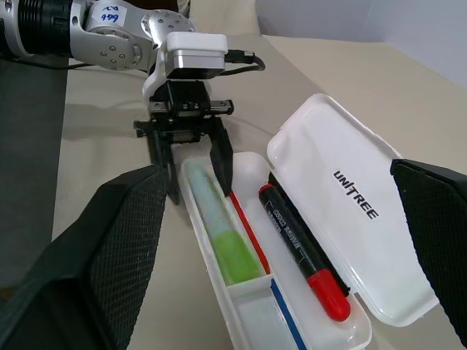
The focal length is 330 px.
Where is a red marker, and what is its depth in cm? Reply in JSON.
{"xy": [320, 278], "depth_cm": 24.6}
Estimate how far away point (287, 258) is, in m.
0.270
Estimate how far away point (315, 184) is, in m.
0.309
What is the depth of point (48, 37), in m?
0.292
